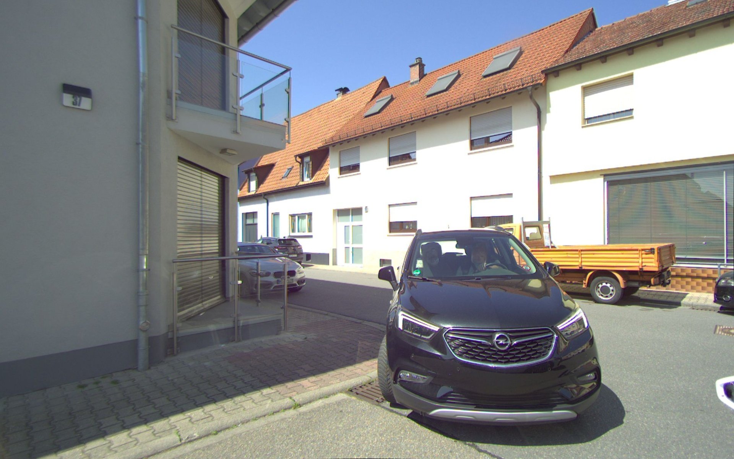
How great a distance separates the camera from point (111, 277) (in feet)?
14.0

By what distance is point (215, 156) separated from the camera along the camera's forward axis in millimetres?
6542

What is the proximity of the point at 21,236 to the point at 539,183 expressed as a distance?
1279 centimetres

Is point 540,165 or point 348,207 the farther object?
point 348,207

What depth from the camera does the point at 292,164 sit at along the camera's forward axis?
2469 centimetres

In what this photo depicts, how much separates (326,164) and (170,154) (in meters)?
16.4

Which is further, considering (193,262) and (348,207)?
(348,207)

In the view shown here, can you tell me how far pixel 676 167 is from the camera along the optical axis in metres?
10.0

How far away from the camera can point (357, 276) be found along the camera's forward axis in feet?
45.2

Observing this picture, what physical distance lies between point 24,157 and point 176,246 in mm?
2005

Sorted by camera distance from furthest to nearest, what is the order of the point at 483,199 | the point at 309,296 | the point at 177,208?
the point at 483,199 > the point at 309,296 > the point at 177,208

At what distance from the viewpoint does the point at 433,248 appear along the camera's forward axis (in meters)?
5.06

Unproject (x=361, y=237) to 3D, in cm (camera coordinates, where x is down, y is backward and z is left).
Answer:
(25, -1876, 39)

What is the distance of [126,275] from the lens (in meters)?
4.36

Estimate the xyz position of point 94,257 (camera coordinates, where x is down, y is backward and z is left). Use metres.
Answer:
(0.27, -4.16, 3.04)

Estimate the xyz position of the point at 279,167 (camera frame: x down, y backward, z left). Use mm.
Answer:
(-4264, -25760, 6169)

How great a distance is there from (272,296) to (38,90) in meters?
6.85

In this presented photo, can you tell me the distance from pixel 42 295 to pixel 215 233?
124 inches

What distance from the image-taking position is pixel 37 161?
3.81 meters

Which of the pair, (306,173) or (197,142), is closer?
(197,142)

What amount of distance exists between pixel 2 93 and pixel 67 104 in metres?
0.49

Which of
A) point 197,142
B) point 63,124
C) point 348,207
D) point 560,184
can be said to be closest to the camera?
point 63,124

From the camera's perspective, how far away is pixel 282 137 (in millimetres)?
5975
